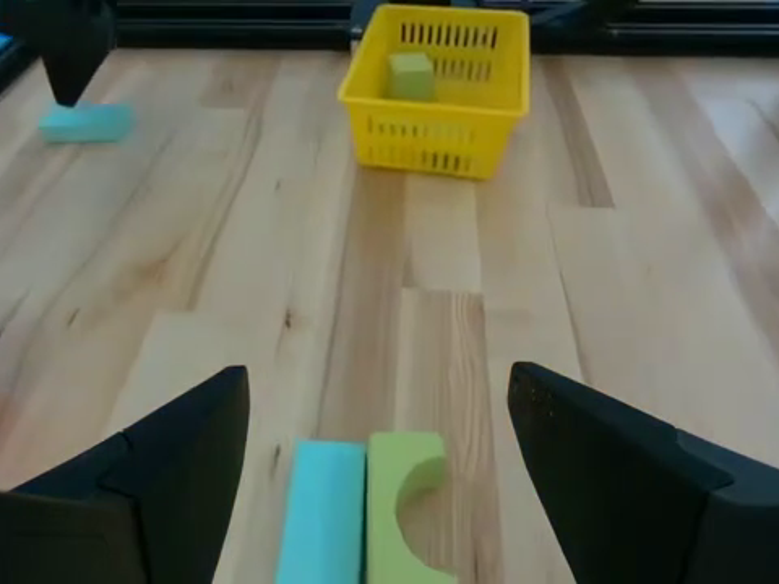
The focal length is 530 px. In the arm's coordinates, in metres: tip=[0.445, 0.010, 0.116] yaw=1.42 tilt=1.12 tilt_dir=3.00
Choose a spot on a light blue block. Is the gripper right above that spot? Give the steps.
Light blue block: at (322, 511)
Spot straight below the gripper: (368, 546)
Gap right in the image: about -0.016 m
Gap up in the image: about 0.017 m
Image right, in the arm's axes = (cos(yaw), sin(yaw)) = (cos(1.42), sin(1.42)) = (0.150, 0.989)
Image up, in the arm's axes = (-sin(yaw), cos(yaw)) = (-0.989, 0.150)
Move = gap right * image right + gap up * image up = -0.016 * (0.150, 0.989) + 0.017 * (-0.989, 0.150) = (-0.019, -0.013) m
New position = tip + move = (0.445, 0.010) + (-0.019, -0.013) = (0.426, -0.003) m
Length of the move = sqrt((-0.019)^2 + (-0.013)^2) = 0.023 m
Lined up (within 0.02 m)? 0.023 >= 0.02, so no
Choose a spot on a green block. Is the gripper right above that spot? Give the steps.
Green block: at (383, 503)
Spot straight below the gripper: (368, 546)
Gap right in the image: about 0.007 m
Gap up in the image: about 0.014 m
Image right, in the arm's axes = (cos(yaw), sin(yaw)) = (cos(1.42), sin(1.42)) = (0.150, 0.989)
Image up, in the arm's axes = (-sin(yaw), cos(yaw)) = (-0.989, 0.150)
Move = gap right * image right + gap up * image up = 0.007 * (0.150, 0.989) + 0.014 * (-0.989, 0.150) = (-0.013, 0.009) m
New position = tip + move = (0.445, 0.010) + (-0.013, 0.009) = (0.432, 0.019) m
Length of the move = sqrt((-0.013)^2 + 0.009^2) = 0.016 m
Lined up (within 0.02 m)? 0.016 < 0.02, so yes
